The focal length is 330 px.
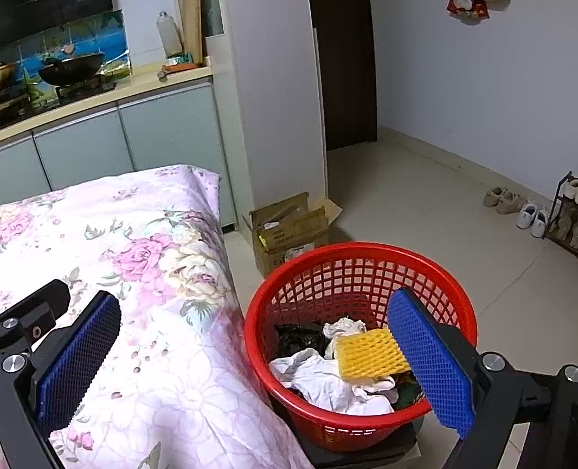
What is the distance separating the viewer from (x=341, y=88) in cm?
214.9

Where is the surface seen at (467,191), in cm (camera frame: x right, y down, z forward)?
(102.6, -21.8, 170.8)

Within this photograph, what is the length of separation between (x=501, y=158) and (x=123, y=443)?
2.067 meters

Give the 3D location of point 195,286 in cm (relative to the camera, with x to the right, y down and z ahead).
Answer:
(-8.6, 5.0, 30.1)

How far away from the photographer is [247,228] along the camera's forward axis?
1.418 meters

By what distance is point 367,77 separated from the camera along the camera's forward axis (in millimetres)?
2190

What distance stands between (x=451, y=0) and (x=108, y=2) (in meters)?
1.799

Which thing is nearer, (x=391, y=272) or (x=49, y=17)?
(x=391, y=272)

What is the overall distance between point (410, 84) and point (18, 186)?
2324mm

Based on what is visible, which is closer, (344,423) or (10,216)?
(344,423)

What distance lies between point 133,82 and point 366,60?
1675 millimetres

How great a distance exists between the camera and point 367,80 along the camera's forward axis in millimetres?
2206

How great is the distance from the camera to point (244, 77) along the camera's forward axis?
3.206 ft

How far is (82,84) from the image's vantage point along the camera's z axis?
45.75 inches

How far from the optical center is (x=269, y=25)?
3.022 ft

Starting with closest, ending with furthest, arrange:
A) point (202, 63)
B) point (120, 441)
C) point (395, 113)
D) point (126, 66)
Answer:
1. point (120, 441)
2. point (202, 63)
3. point (126, 66)
4. point (395, 113)

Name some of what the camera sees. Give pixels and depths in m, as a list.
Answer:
- basket (314, 275): 0.360 m

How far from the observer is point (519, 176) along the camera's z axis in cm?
155.9
